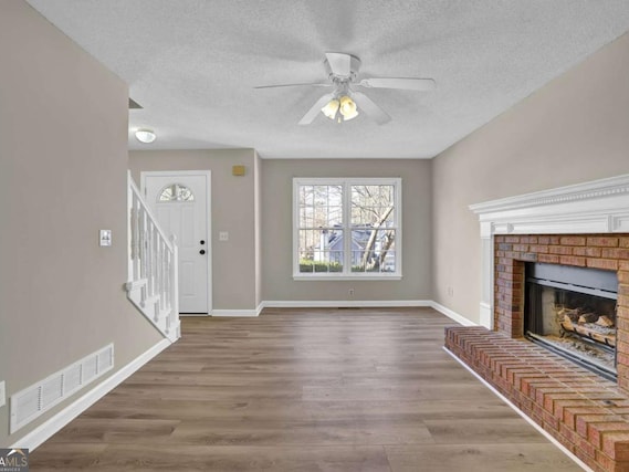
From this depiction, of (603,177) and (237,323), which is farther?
(237,323)

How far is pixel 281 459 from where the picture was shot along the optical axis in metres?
1.90

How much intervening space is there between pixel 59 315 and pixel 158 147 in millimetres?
3386

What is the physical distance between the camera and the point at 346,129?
4.20m

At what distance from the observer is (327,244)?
5900 mm

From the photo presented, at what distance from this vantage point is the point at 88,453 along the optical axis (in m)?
1.94

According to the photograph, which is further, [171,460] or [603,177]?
[603,177]

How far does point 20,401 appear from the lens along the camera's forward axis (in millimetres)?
1891

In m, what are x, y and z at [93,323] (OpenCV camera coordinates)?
(-1.51, 0.59, 2.53)

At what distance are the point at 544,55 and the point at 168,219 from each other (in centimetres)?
466

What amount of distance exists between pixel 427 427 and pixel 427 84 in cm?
209

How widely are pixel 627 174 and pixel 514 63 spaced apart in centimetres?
103

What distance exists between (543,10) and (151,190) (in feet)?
15.8

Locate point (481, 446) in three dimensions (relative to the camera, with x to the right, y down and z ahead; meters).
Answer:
(0.90, 1.13, 2.01)

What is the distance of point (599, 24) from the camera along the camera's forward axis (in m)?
2.10

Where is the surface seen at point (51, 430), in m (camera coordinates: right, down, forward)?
(-1.50, 1.10, 2.11)

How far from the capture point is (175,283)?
4.04m

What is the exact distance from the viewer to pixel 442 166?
17.5 feet

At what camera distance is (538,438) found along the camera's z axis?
2086 mm

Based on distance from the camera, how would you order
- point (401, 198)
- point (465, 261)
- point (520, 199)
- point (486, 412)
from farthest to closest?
point (401, 198) → point (465, 261) → point (520, 199) → point (486, 412)

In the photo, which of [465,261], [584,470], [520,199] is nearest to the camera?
[584,470]

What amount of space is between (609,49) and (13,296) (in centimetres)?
365

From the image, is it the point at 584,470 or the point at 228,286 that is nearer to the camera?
the point at 584,470
